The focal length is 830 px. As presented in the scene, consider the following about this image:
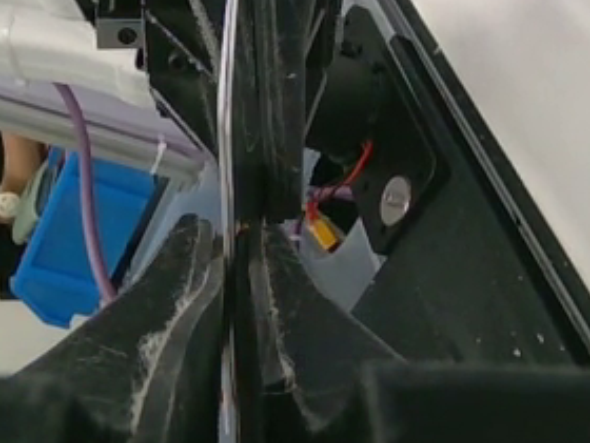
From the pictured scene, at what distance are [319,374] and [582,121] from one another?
304 millimetres

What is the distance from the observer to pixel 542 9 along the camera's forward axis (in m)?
0.39

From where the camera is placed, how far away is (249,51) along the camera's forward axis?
0.652ft

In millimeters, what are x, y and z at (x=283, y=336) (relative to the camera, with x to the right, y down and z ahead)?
(-1, 12, 90)

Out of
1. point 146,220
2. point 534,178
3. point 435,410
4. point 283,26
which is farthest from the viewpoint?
point 146,220

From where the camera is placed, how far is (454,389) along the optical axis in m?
0.04

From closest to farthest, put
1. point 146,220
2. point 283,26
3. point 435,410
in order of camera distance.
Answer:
1. point 435,410
2. point 283,26
3. point 146,220

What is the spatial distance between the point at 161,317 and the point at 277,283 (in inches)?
0.69

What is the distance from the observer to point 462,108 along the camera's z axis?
437 mm

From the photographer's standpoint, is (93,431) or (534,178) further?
(534,178)

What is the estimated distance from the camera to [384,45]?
1.702 feet

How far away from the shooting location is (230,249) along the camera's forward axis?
0.12 m

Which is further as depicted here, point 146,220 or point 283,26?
point 146,220

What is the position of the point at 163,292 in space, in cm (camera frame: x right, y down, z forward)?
(-1.6, 0.8, 10.2)

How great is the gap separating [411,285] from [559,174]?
0.11 metres

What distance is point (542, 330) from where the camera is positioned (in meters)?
0.35

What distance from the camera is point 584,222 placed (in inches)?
13.32

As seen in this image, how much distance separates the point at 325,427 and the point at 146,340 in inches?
1.85

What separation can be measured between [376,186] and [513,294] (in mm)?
136

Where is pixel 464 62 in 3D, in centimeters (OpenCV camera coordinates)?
(9.1, -8.6, 44.7)

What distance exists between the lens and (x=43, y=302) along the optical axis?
941mm

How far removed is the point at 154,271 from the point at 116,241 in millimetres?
895
